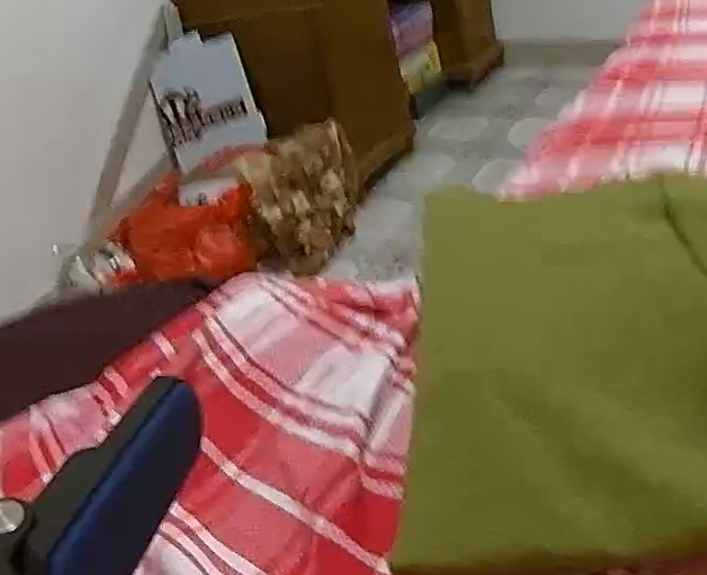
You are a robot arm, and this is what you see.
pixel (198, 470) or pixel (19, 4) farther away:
pixel (19, 4)
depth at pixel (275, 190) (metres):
1.57
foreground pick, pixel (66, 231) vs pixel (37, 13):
pixel (37, 13)
